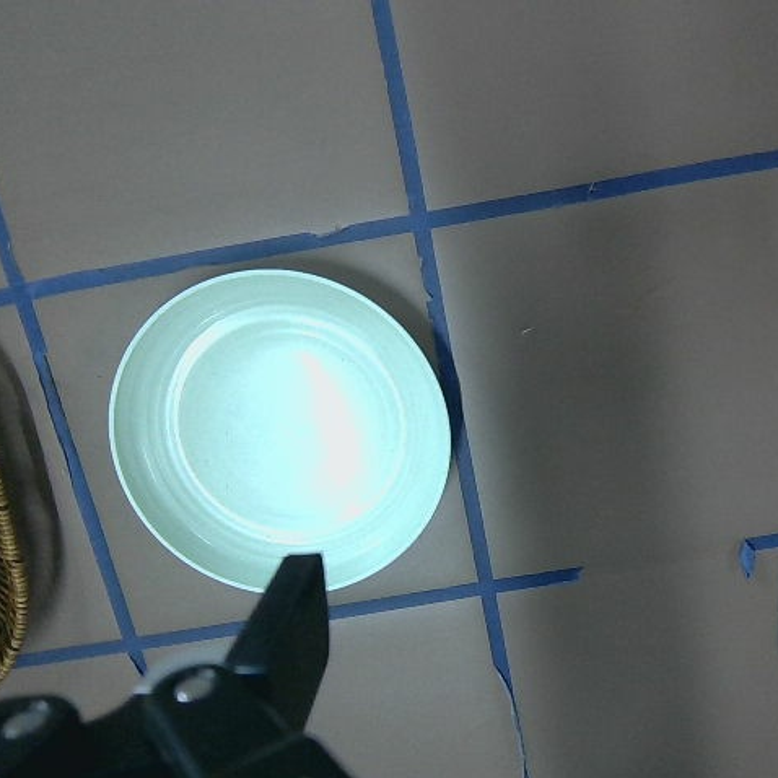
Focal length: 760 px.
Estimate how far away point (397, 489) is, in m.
0.466
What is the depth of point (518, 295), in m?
0.448
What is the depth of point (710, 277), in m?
0.447
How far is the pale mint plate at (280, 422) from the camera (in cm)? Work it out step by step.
True size ~ 19.6 cm
Edges: (109, 433), (448, 426)
Apparent size = sqrt((448 - 109)**2 + (433 - 426)**2) = 339 px
Distance from the camera = focal length * true size / apparent size = 760 * 19.6 / 339 = 43.9 cm
